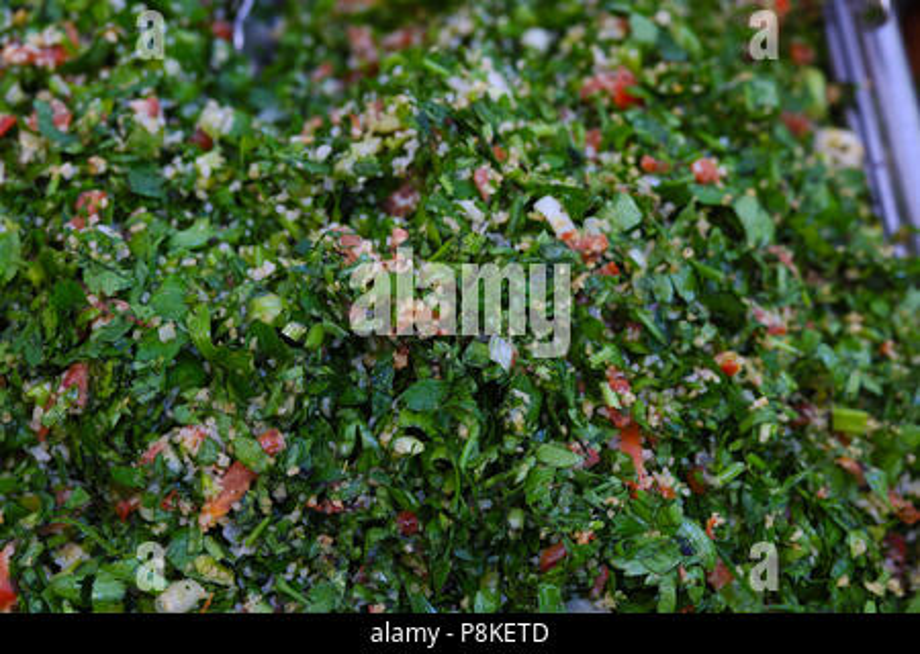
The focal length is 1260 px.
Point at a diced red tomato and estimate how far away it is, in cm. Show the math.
Location: (227, 495)
Opposite edges: (201, 528), (248, 469)
Size in the image = √((248 − 201)² + (528 − 469)²) = 75 px
Actual size ≈ 1.4 cm
Depth = focal length × actual size / size in the image = 1260 × 1.4 / 75 = 23.5 cm
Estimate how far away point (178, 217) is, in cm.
26.0
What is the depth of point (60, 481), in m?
0.245
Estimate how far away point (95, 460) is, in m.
0.242
